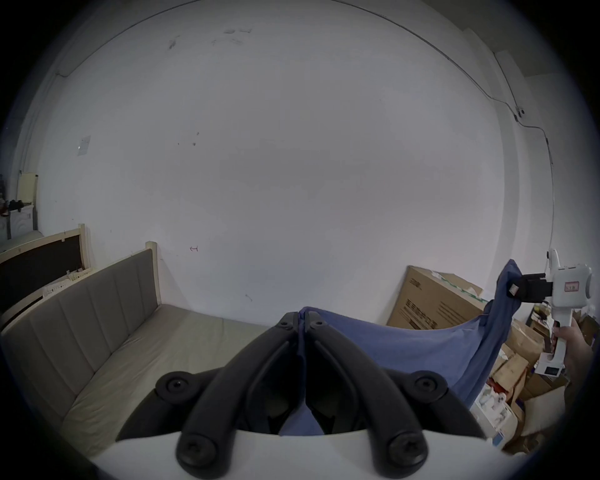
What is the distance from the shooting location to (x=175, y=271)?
0.860 m

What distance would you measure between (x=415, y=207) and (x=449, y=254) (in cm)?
52.9

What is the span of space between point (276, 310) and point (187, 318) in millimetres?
529

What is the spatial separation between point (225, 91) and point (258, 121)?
0.299 metres

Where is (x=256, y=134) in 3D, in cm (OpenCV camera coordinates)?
(-21.9, -52.8, 76.7)

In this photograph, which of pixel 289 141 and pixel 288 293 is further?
pixel 288 293

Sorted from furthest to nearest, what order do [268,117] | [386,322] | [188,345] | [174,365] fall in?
[386,322]
[268,117]
[188,345]
[174,365]

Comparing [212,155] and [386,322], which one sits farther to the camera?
[386,322]

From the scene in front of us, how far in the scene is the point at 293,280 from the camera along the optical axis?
0.937m

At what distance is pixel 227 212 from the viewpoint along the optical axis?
832 mm

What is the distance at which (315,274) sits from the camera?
37.10 inches

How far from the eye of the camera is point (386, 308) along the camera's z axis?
3.442 feet

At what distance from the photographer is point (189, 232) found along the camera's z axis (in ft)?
2.719

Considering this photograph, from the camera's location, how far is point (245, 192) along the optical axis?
2.696ft

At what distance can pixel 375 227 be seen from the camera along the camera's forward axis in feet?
3.034

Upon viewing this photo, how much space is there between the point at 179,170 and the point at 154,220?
1.062 feet

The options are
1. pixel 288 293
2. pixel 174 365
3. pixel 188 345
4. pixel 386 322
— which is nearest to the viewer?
pixel 174 365

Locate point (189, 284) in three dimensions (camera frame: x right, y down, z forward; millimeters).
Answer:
(-644, 256, 883)

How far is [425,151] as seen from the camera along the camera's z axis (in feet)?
2.802

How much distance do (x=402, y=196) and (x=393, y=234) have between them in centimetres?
22.6

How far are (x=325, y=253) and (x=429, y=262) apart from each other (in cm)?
77.8

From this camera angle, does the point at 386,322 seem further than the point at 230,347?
Yes

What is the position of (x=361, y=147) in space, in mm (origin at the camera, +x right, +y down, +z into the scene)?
(323, -496, 827)
